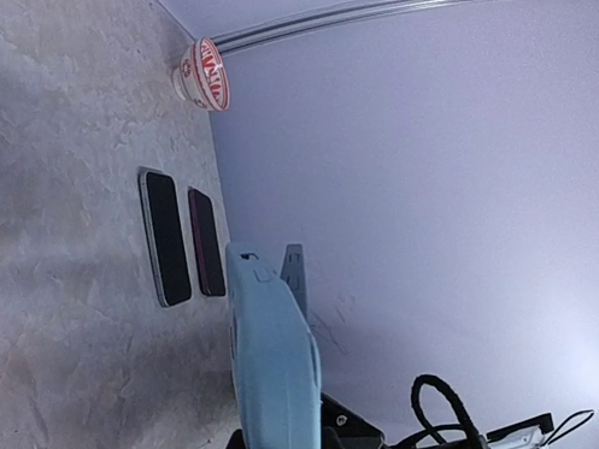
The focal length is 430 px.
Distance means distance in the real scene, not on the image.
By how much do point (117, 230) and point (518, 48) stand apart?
0.78 meters

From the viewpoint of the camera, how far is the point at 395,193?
2.441ft

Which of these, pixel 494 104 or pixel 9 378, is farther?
pixel 494 104

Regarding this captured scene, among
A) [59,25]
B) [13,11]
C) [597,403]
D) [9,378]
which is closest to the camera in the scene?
[9,378]

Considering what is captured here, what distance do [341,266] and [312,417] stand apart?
691mm

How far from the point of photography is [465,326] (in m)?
0.71

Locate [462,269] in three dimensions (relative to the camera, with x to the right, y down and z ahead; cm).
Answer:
(29.0, 7.8, 72.0)

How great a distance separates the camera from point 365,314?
2.436 ft

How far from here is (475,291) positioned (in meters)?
0.71

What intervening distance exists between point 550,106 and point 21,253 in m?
0.85

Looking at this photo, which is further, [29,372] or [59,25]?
[59,25]

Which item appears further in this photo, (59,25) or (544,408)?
(544,408)

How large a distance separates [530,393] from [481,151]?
1.528 ft

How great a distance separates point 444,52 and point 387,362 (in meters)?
0.59

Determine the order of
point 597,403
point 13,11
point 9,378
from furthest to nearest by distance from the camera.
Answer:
point 597,403
point 13,11
point 9,378

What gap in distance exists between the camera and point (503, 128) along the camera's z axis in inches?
28.29

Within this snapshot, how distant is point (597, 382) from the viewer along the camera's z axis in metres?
0.66

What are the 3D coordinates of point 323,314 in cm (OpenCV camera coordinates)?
(4.4, 16.2, 75.4)

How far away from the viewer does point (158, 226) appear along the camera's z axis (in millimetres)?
434

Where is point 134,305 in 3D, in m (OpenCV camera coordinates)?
(-0.153, 0.075, 0.370)

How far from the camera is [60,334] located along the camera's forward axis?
0.26 meters

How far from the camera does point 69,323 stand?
27.3cm

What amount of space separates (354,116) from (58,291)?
24.23 inches
